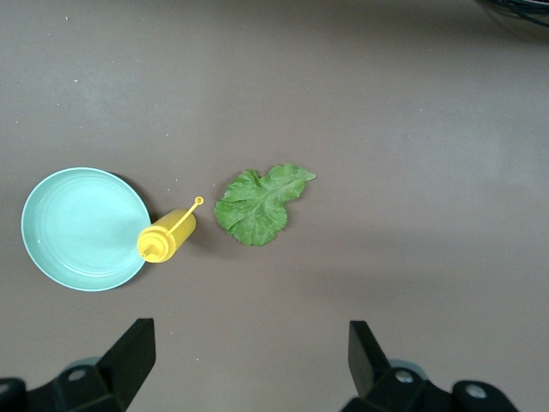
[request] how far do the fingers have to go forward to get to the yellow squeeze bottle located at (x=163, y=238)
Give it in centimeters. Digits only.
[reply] 23.4
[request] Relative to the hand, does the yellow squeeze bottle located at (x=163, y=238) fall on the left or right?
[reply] left
